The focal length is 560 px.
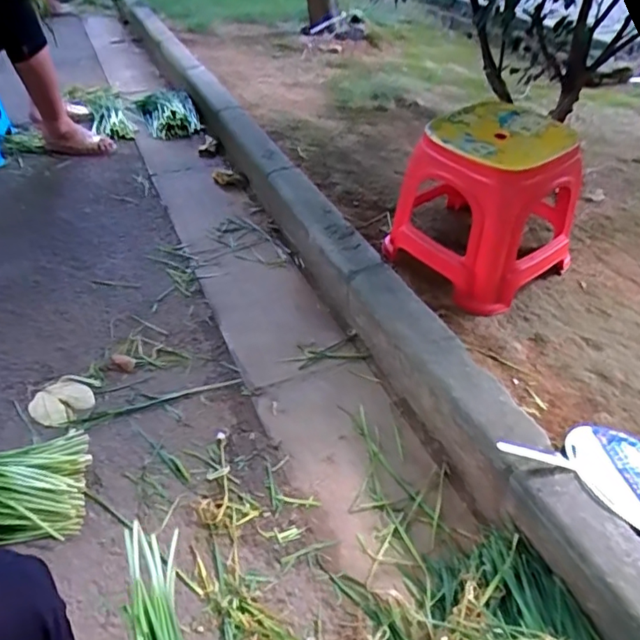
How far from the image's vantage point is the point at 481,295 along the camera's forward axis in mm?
1116

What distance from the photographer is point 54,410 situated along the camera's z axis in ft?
3.285

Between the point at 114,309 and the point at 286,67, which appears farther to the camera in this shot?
the point at 286,67

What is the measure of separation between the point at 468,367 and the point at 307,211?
610 mm

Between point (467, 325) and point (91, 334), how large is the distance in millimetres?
775

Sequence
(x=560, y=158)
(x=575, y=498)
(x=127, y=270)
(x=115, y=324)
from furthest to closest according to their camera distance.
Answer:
(x=127, y=270) > (x=115, y=324) > (x=560, y=158) > (x=575, y=498)

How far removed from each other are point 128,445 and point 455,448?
0.541 meters

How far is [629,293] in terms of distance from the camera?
121.2cm

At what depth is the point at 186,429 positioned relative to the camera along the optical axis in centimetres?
97.0

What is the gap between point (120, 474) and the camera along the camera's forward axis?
89.6cm

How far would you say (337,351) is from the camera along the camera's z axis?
111.4 cm

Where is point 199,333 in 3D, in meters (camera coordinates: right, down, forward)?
(-0.247, 0.028, 1.147)

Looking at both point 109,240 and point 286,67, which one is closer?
point 109,240

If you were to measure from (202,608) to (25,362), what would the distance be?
2.129 feet

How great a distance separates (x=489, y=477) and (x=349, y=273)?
0.470 meters

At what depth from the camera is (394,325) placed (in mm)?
992

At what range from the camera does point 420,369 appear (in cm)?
93.9

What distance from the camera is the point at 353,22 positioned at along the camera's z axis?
91.96 inches

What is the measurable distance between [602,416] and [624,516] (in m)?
0.261

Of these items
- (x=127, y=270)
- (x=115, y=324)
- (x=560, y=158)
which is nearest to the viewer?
(x=560, y=158)

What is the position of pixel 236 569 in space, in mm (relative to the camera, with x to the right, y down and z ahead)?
(-116, 348, 779)

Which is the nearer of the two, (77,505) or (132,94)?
(77,505)

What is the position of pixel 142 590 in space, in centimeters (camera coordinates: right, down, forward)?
(-11.7, 17.7, 36.7)
